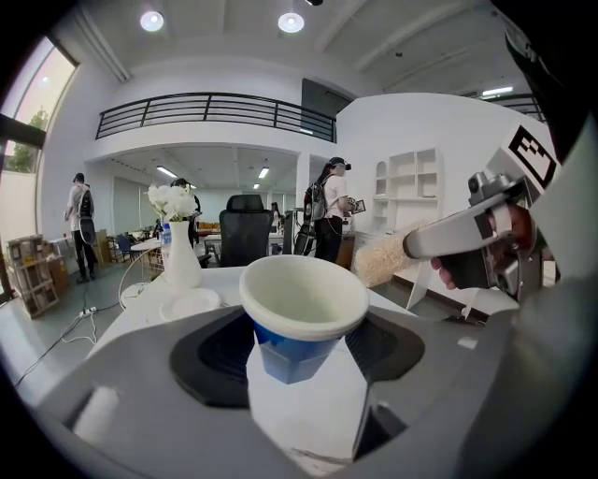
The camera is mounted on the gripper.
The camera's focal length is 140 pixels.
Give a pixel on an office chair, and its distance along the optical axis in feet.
column 245, row 236, 4.0 feet
